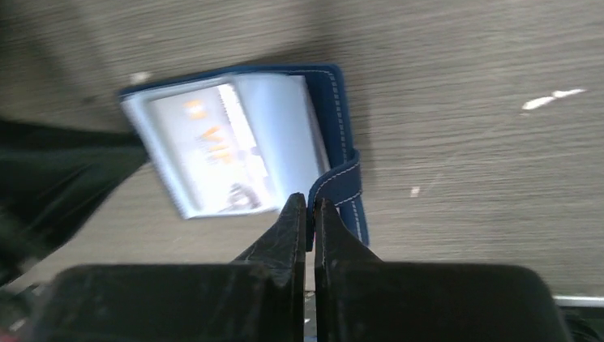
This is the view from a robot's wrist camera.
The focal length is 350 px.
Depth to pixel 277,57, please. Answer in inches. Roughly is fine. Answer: Looks like 8 inches.
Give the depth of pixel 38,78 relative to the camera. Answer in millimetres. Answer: It's roughly 234 millimetres from the lens.
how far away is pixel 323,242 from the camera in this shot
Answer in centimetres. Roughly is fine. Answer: Roughly 9 centimetres from the viewpoint.
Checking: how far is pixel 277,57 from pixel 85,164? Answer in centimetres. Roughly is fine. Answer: That's roughly 12 centimetres.
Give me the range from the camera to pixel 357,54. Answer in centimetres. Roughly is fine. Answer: The camera is 18 centimetres from pixel 357,54.
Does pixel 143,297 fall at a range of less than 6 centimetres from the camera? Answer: Yes
